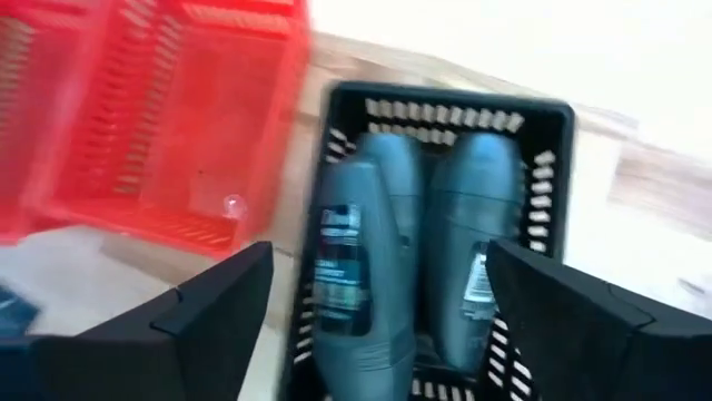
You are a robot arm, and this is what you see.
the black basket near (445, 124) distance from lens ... 0.183m
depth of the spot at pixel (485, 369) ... 0.187m
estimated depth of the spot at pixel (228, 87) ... 0.239m
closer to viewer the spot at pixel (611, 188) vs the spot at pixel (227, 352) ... the spot at pixel (227, 352)
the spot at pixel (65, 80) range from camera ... 0.256m
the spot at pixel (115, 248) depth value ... 0.237m
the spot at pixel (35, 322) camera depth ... 0.236m
